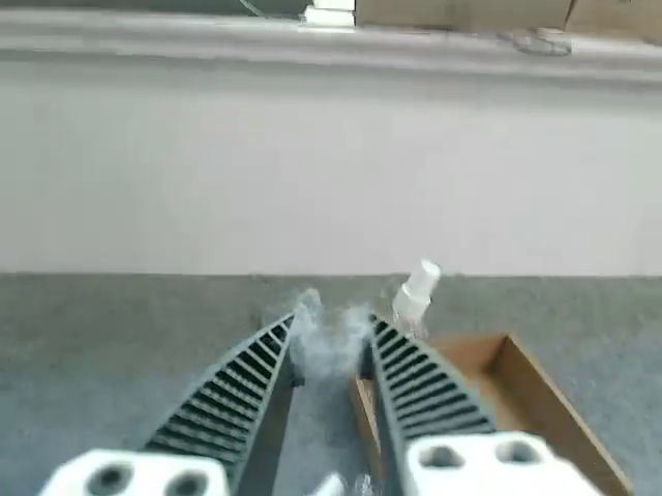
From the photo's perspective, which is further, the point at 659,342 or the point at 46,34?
the point at 659,342

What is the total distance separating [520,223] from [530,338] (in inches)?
5.60

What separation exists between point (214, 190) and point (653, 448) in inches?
17.70

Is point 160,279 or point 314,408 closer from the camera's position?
point 314,408

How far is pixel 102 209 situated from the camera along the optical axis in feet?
1.622

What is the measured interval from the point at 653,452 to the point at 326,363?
14.50 inches

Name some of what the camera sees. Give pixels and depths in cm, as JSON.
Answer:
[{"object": "cardboard box", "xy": [522, 399], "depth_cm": 39.3}]

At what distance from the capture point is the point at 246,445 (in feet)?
0.279

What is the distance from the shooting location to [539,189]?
1.697 feet

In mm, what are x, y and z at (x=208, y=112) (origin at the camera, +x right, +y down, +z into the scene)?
(-118, -130, 452)

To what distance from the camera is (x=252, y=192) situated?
0.497 metres

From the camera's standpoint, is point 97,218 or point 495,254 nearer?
point 97,218

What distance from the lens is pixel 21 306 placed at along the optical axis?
1.546ft

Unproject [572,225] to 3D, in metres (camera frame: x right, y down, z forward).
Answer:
(0.281, -0.025, 0.545)

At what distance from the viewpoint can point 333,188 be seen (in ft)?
1.645

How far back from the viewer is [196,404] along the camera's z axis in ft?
0.306

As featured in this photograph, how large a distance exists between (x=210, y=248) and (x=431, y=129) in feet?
0.892

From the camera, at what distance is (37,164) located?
0.467 meters
